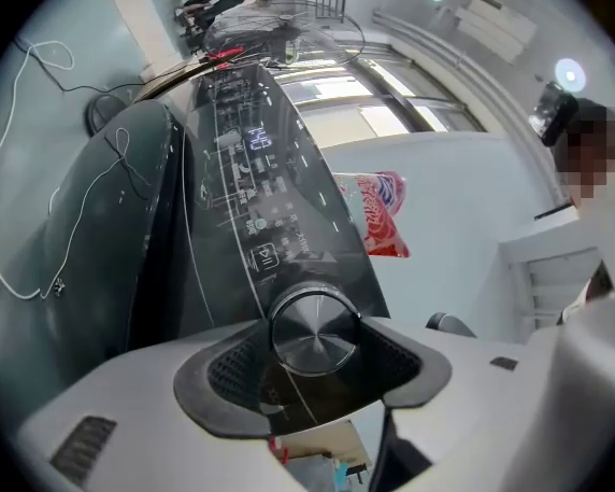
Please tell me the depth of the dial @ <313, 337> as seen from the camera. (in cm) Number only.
11.0

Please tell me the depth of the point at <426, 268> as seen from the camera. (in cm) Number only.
89.0

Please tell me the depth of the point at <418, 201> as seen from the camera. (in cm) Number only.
98.3

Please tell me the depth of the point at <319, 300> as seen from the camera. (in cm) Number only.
10.3

